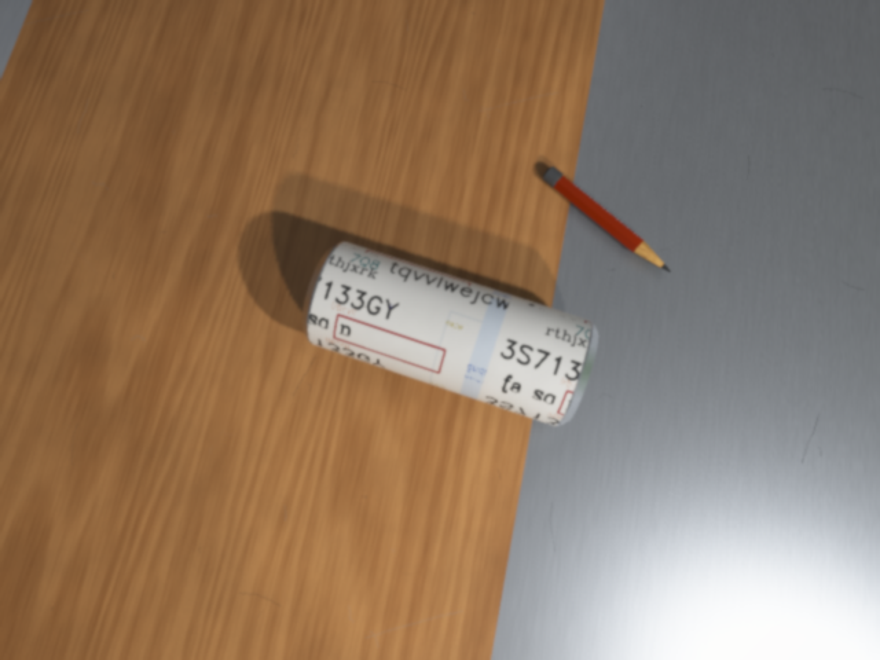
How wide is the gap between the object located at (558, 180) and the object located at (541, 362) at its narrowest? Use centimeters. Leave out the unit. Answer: 5.7
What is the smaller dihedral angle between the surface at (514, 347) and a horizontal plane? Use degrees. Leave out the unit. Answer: 6
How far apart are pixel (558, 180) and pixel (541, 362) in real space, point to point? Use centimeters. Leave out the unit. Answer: 11.9
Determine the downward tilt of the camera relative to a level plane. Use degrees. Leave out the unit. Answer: 77
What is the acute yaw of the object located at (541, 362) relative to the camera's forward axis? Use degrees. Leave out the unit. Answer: 69
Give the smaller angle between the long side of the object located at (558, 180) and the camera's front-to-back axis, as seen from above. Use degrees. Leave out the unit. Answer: 45
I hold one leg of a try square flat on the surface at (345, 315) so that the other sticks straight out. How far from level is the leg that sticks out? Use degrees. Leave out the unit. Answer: 61
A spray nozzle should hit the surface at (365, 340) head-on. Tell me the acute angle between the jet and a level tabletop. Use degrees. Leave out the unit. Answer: 41
